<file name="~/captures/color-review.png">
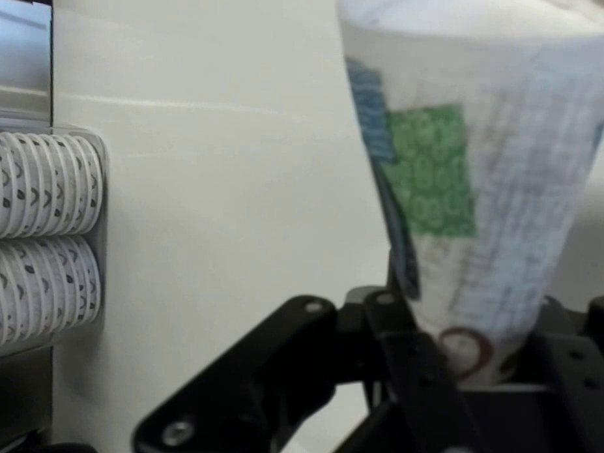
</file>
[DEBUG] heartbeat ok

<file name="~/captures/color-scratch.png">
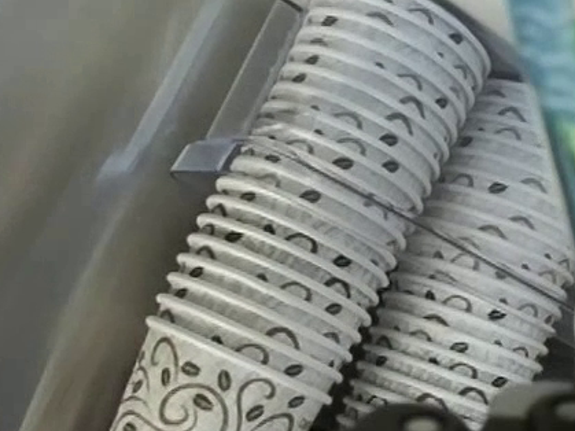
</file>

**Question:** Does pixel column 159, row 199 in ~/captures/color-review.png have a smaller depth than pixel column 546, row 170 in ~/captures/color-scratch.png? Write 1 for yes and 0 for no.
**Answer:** 1

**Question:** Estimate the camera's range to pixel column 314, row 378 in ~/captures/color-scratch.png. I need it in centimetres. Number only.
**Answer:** 42.6

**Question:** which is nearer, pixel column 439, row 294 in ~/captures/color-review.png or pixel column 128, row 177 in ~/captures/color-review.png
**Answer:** pixel column 439, row 294 in ~/captures/color-review.png

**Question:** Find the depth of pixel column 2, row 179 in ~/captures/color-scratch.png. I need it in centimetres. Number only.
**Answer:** 48.8

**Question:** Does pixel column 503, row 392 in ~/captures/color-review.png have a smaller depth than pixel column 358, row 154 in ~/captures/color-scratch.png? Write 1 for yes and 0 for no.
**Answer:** 1

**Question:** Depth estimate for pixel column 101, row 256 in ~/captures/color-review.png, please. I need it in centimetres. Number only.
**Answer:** 46.7

